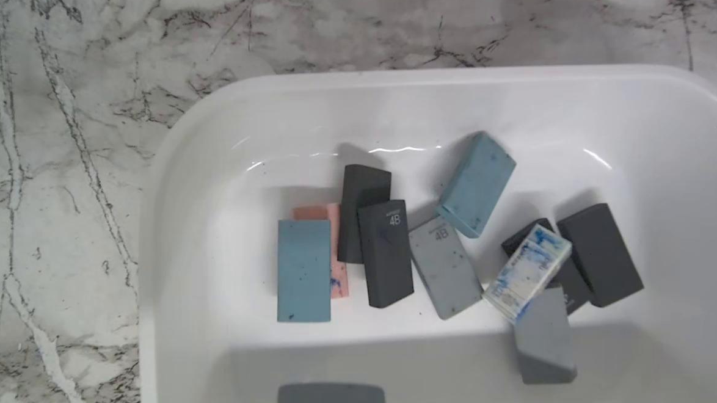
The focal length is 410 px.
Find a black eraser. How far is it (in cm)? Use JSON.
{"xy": [384, 217], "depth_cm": 18.6}
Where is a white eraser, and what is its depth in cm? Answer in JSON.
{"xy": [535, 262], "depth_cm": 18.9}
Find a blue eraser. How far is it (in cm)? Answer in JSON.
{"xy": [474, 191], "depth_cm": 19.4}
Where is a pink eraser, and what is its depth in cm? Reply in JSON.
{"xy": [327, 212], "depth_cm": 19.8}
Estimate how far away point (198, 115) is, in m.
0.142
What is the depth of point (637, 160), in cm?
19.1
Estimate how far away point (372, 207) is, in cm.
18.6
